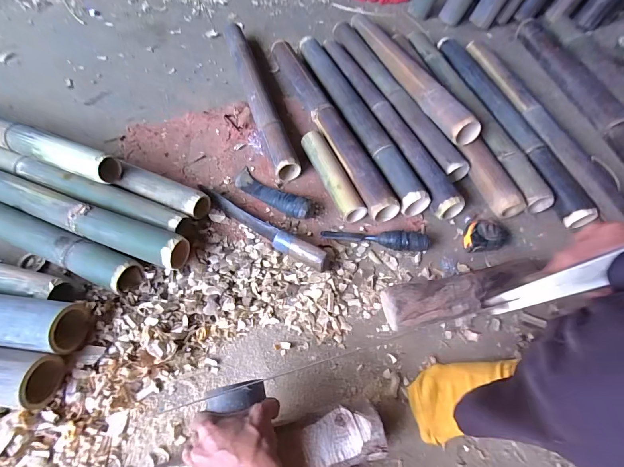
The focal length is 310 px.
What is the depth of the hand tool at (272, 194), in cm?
65.6
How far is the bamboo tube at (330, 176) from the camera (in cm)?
67.6
